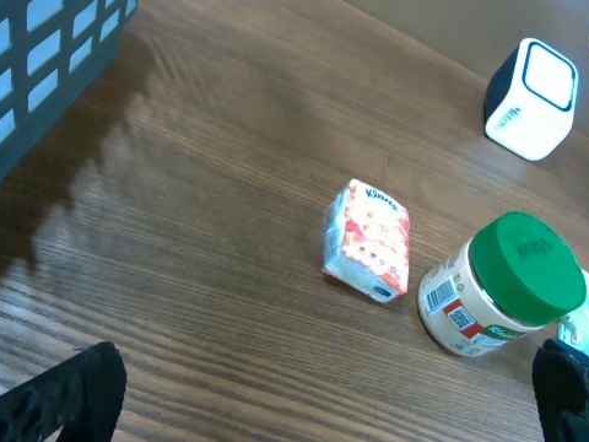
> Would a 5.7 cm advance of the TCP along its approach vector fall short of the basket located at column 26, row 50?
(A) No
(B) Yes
(B) Yes
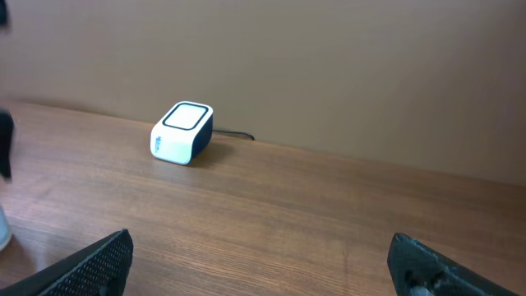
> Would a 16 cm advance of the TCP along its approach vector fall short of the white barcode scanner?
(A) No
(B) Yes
(B) Yes
